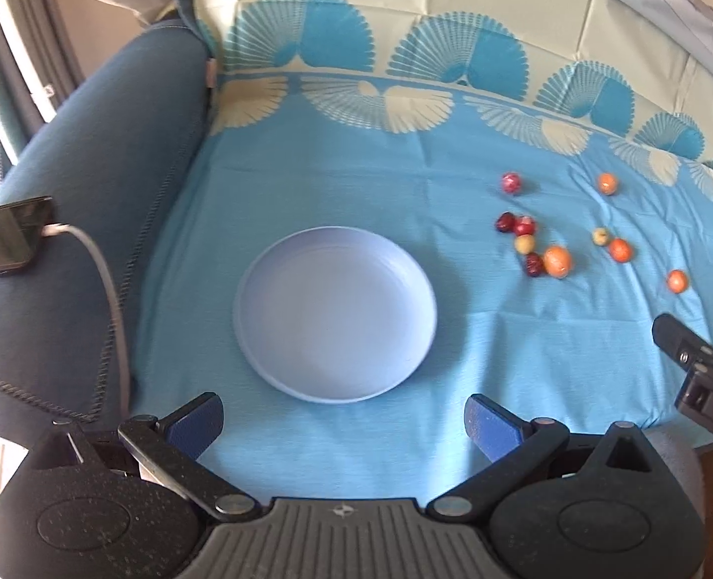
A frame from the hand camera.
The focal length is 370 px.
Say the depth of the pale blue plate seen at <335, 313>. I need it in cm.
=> About 38.5cm.
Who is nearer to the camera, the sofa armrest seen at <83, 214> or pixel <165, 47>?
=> The sofa armrest seen at <83, 214>.
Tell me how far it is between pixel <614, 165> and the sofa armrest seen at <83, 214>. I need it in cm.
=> About 85.3cm.
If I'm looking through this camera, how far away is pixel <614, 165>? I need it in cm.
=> About 58.3cm.
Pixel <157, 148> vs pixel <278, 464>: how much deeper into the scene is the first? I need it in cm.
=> About 9.5cm.
